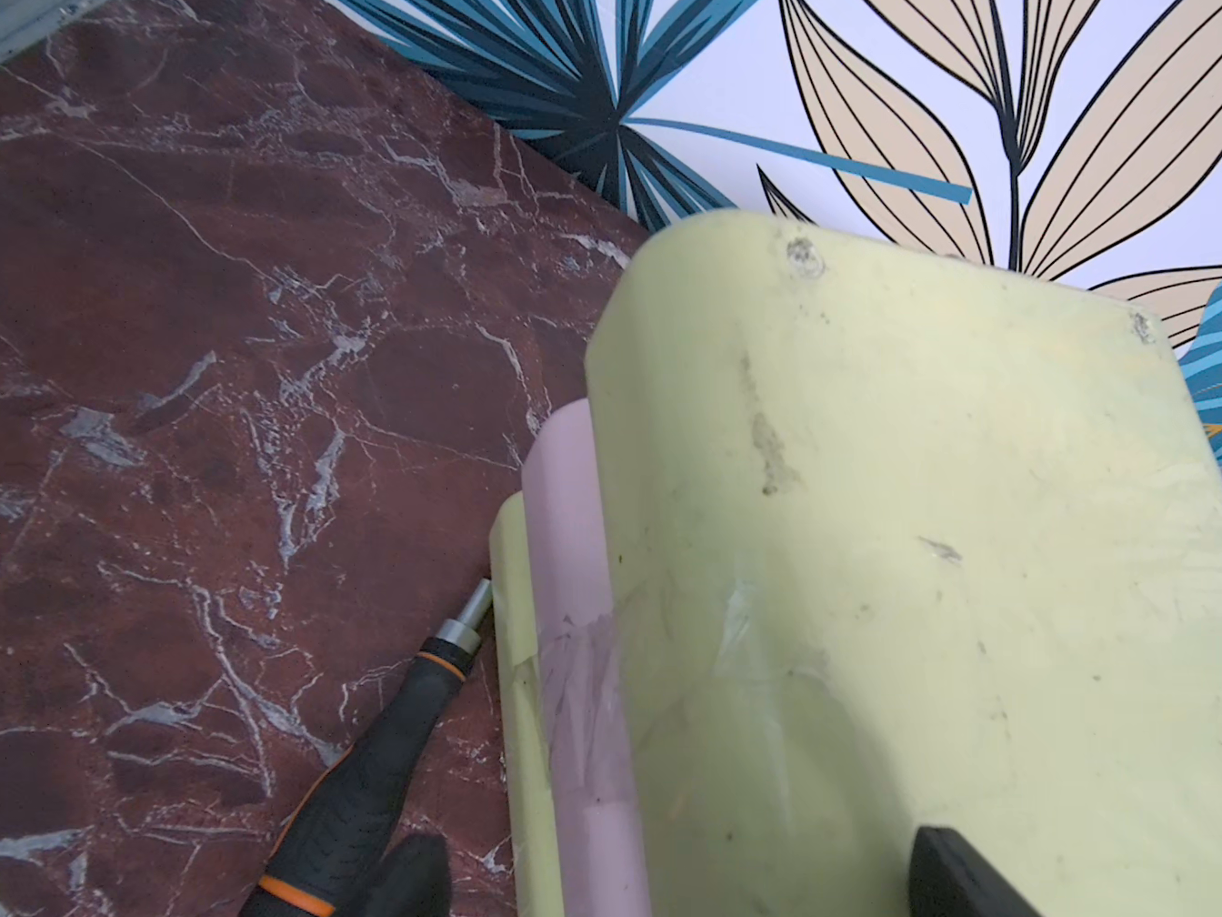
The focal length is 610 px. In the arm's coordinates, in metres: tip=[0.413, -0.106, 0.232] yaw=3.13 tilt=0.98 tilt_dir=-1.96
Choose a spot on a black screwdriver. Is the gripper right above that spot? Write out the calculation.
Black screwdriver: at (361, 797)
Where the gripper would land: (664, 854)
Gap right in the image ≈ -0.036 m
Gap up in the image ≈ 0.008 m
Image right, in the arm's axes = (cos(yaw), sin(yaw)) = (cos(3.13), sin(3.13)) = (-1.000, 0.012)
Image up, in the arm's axes = (-sin(yaw), cos(yaw)) = (-0.012, -1.000)
Move = gap right × image right + gap up × image up = -0.036 × (-1.000, 0.012) + 0.008 × (-0.012, -1.000) = (0.036, -0.008) m
Goal = tip + move = (0.413, -0.106) + (0.036, -0.008) = (0.449, -0.114) m
Length of the move = √(0.036² + (-0.008)²) = 0.037 m
Lined up (within 0.02 m)? 0.037 ≥ 0.02, so no
